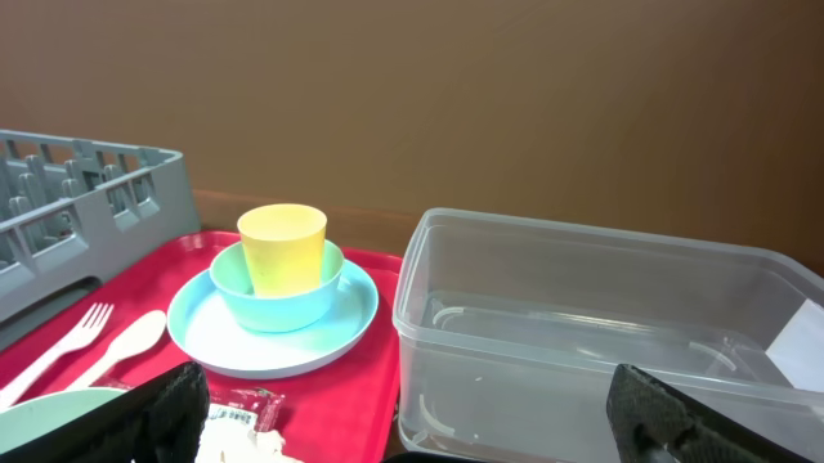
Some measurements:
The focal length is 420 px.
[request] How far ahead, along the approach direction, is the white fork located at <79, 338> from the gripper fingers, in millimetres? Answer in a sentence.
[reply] Ignoring sideways offset, the white fork located at <79, 338> is ahead of the fingertips along the gripper's pointing direction by 199mm.
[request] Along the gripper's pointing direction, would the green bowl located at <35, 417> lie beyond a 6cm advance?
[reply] Yes
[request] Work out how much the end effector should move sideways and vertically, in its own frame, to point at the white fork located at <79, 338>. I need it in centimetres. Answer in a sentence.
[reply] Aligning the claw with the white fork located at <79, 338> in gripper coordinates takes 27.2cm to the left and 15.1cm down.
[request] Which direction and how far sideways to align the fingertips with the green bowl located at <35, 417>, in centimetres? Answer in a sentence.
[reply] To be in line with the green bowl located at <35, 417>, the fingertips should slide 21.2cm to the left.
